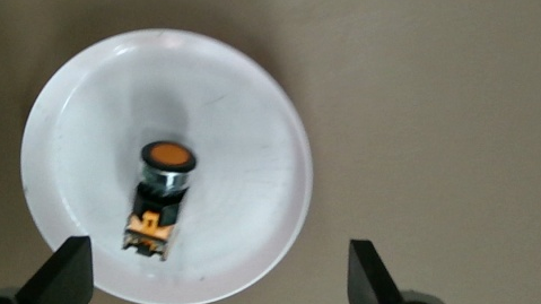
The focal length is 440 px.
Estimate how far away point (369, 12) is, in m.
0.273
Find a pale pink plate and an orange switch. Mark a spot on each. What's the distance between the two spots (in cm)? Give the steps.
Pale pink plate: at (241, 146), depth ≈ 29.0 cm
Orange switch: at (160, 198), depth ≈ 26.4 cm
Offset in the image plane ≈ 5.5 cm
Depth offset = 29.0 - 26.4 = 2.6 cm
Distance = sqrt(offset in the image plane^2 + depth offset^2) = sqrt(5.5^2 + 2.6^2) = 6.1 cm
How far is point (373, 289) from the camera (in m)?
0.119
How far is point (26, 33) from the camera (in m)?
0.281
